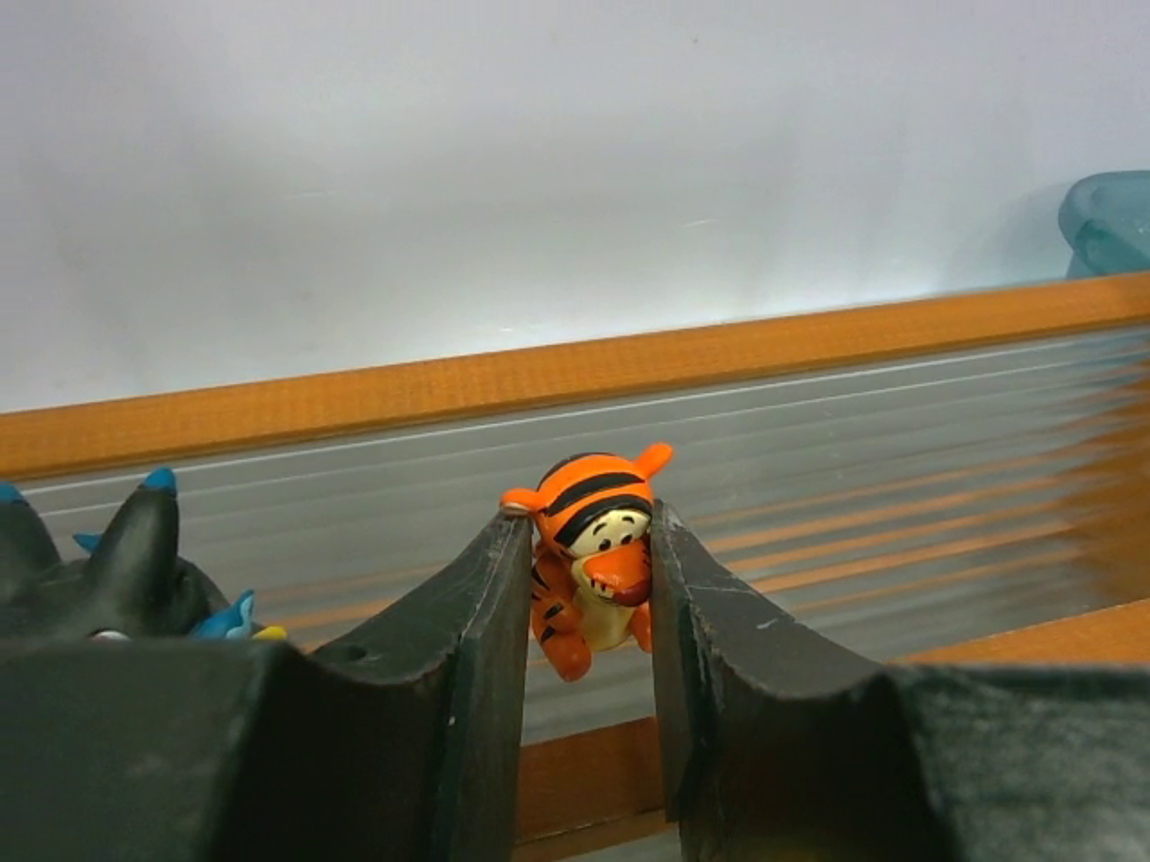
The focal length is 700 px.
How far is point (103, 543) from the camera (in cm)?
10.2
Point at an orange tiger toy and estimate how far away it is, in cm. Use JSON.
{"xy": [593, 503], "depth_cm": 12.9}
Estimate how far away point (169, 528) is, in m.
0.106
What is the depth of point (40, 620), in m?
0.097
